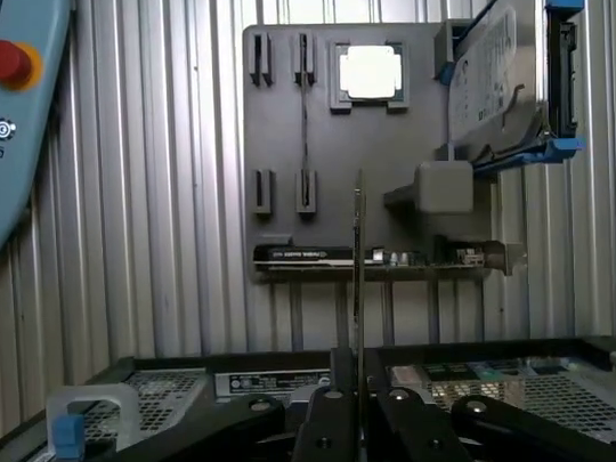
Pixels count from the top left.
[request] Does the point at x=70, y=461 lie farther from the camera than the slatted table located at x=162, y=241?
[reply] no
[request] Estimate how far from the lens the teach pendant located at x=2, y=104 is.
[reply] about 13.8 in
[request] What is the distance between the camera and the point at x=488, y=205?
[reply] about 14.8 in
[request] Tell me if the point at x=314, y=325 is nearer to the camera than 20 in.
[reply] yes
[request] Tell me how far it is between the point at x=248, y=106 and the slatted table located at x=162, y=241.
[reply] about 5.4 in
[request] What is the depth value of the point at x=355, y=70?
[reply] about 14.2 in
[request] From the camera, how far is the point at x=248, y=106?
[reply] about 14.9 in
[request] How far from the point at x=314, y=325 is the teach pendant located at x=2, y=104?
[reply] about 11.9 in
